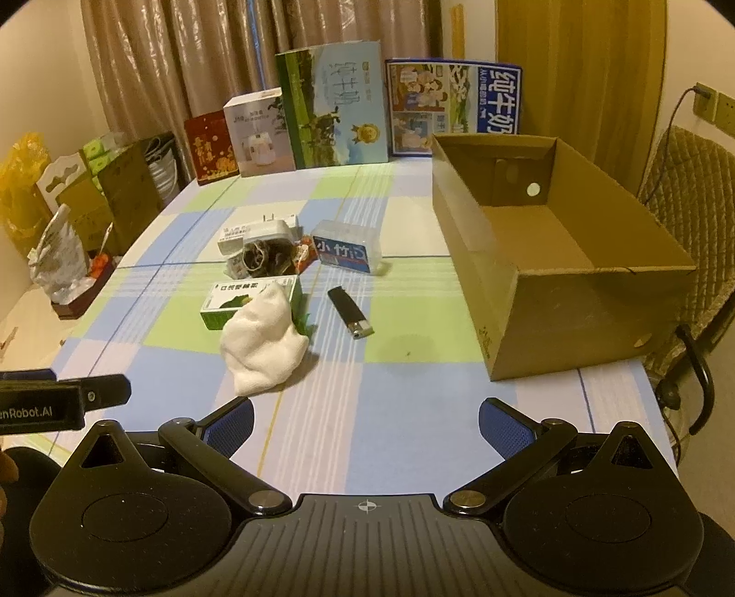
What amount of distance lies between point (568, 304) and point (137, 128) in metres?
2.15

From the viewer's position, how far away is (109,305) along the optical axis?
45.1 cm

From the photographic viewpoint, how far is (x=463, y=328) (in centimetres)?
35.9

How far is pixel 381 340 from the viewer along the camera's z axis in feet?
1.18

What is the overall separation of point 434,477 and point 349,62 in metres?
0.67

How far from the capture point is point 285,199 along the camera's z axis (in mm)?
606

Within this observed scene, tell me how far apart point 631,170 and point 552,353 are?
0.86m

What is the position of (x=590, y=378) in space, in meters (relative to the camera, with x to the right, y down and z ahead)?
(0.228, 0.061, 0.292)

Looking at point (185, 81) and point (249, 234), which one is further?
point (185, 81)

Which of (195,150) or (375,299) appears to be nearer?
(375,299)

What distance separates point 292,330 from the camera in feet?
1.08

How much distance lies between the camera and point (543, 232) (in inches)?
18.44

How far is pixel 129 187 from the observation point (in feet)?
3.58

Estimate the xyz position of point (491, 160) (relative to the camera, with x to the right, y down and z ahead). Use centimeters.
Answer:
(19.4, -24.2, 46.7)

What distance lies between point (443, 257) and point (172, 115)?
5.466ft

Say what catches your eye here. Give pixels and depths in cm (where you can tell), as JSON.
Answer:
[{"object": "flat green-and-white carton", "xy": [230, 303]}, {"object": "slim black lighter", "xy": [349, 310], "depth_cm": 38.1}, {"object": "crumpled white cloth", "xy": [262, 349], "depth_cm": 31.7}]

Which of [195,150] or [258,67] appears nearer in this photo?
[195,150]

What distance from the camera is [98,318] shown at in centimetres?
43.2
